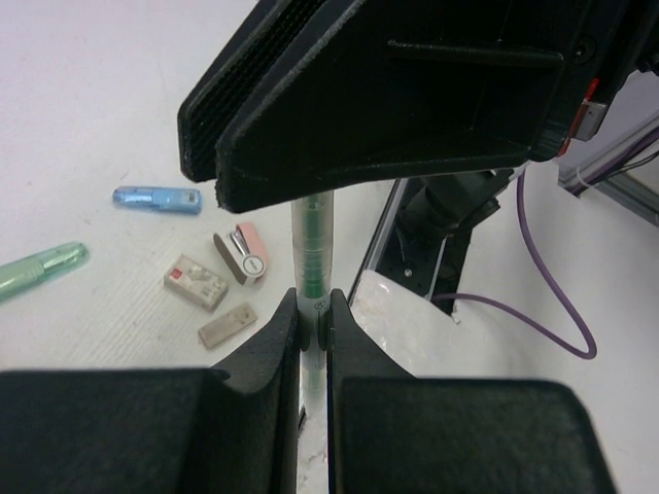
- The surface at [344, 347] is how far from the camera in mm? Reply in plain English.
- Its depth is about 89 mm.
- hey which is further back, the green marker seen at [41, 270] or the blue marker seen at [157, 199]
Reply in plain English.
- My answer is the blue marker.
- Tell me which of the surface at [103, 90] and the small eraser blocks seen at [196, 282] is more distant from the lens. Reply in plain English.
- That's the surface at [103, 90].
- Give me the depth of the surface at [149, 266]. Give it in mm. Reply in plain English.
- 389 mm or so.
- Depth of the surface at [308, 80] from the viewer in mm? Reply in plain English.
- I'd estimate 59 mm.
